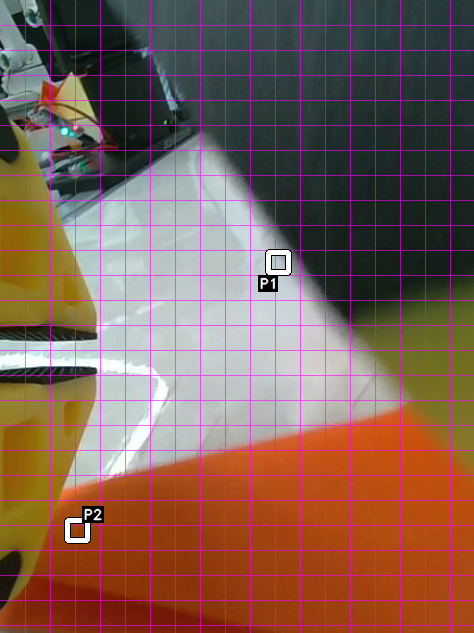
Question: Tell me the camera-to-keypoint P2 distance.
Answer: 98 mm.

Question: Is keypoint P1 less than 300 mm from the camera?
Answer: Yes.

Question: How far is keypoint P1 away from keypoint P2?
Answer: 115 mm.

